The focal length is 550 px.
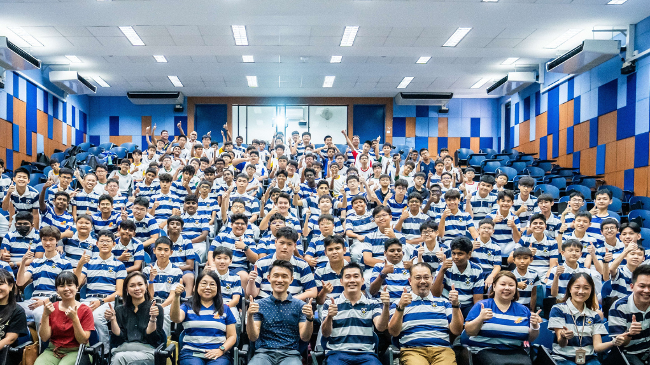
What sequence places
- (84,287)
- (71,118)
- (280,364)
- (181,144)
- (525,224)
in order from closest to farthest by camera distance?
(280,364) < (84,287) < (525,224) < (181,144) < (71,118)

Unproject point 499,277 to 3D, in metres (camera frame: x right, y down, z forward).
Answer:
(1.14, 0.63, 3.57)

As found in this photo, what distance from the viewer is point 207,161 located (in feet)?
29.3

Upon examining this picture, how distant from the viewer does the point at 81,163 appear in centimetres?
1050

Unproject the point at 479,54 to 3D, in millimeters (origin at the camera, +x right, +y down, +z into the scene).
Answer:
(3172, -2612, 11593)

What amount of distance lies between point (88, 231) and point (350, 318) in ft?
8.46

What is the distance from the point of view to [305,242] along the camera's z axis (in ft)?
19.4

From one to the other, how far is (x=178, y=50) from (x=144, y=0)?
9.02 ft

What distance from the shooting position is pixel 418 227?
18.6 feet

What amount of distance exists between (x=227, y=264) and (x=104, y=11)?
641 centimetres

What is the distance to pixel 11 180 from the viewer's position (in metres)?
6.53

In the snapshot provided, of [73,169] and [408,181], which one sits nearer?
[408,181]

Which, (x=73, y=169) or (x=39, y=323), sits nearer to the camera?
(x=39, y=323)

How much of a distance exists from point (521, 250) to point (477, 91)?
1166 cm

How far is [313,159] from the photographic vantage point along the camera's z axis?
346 inches

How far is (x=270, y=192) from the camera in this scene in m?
6.13

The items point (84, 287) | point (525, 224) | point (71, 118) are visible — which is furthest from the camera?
point (71, 118)

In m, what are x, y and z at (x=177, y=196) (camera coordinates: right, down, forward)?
(-1.71, 0.17, 6.33)

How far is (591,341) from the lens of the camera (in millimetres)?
3540

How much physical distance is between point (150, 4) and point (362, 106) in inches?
341

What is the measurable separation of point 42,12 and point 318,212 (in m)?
5.94

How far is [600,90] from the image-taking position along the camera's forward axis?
11239 millimetres

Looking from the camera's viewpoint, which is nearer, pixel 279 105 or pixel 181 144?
pixel 181 144
